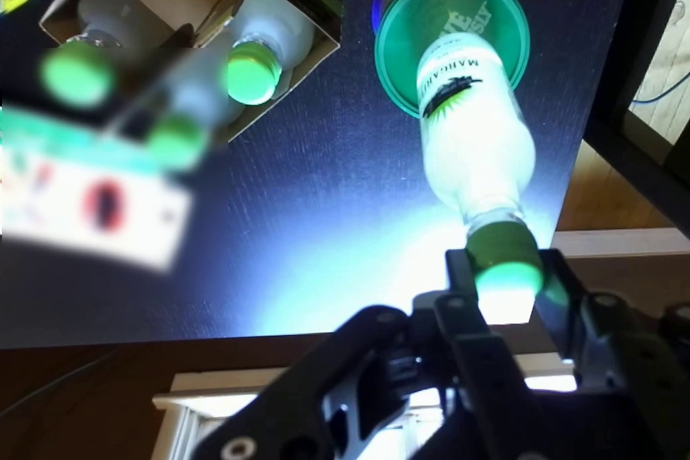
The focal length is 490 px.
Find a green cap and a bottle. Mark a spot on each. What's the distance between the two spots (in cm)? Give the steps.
Green cap: pixel (253, 69), depth ≈ 22.9 cm
Bottle: pixel (271, 27), depth ≈ 26.2 cm
Offset across the image ≈ 3.3 cm
Depth offset = 26.2 - 22.9 = 3.3 cm
Distance = √(offset across the image² + depth offset²) = √(3.3² + 3.3²) = 4.7 cm
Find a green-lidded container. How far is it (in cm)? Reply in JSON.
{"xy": [436, 9], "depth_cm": 25.8}
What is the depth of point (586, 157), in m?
1.418
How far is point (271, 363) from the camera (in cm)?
126.9
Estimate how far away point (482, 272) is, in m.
0.150
